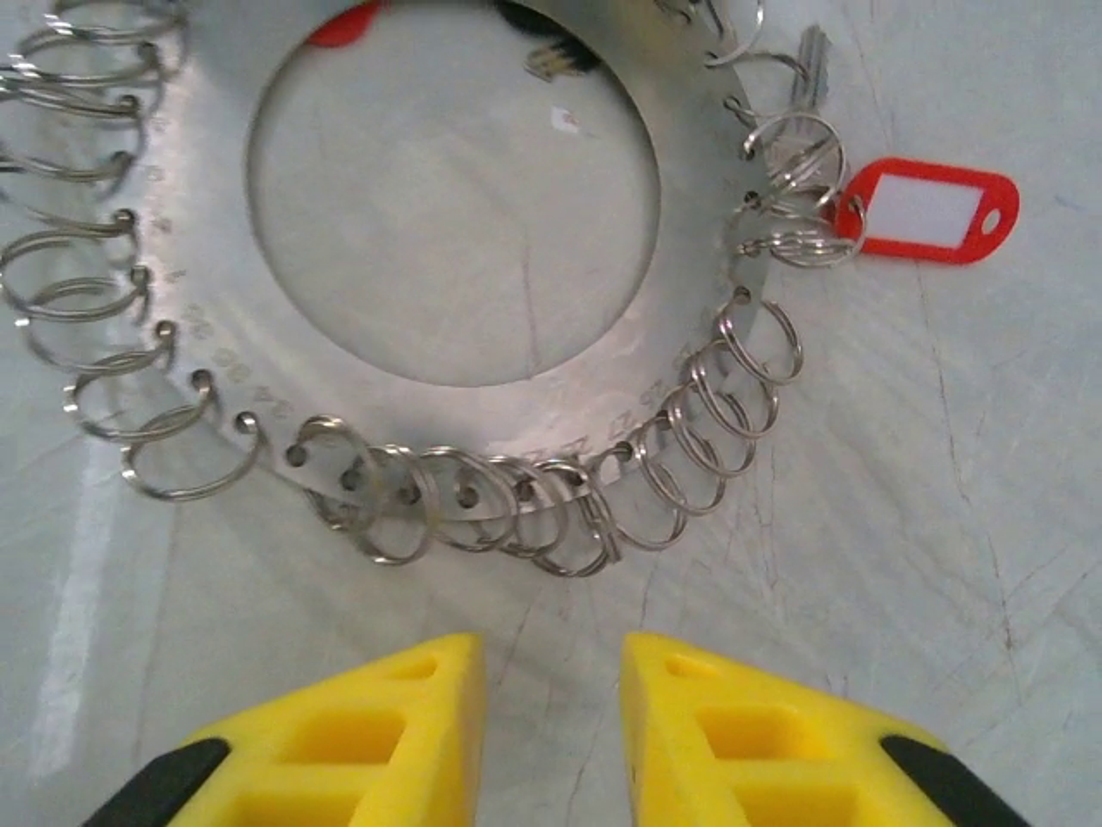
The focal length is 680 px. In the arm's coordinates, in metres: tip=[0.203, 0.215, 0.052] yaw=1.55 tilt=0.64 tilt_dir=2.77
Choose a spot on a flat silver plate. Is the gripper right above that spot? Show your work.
Flat silver plate: at (698, 259)
Where the gripper would land: (498, 620)
Gap right in the picture ≈ 0.045 m
Gap up in the picture ≈ 0.078 m
Picture right, in the arm's axes = (cos(yaw), sin(yaw)) = (cos(1.55), sin(1.55)) = (0.021, 1.000)
Picture up, in the arm's axes = (-sin(yaw), cos(yaw)) = (-1.000, 0.021)
Move = gap right * picture right + gap up * picture up = 0.045 * (0.021, 1.000) + 0.078 * (-1.000, 0.021) = (-0.077, 0.047) m
Target = tip + move = (0.203, 0.215) + (-0.077, 0.047) = (0.126, 0.262) m
Distance to move = sqrt((-0.077)^2 + 0.047^2) = 0.090 m
Lined up (within 0.02 m)? 0.090 >= 0.02, so no
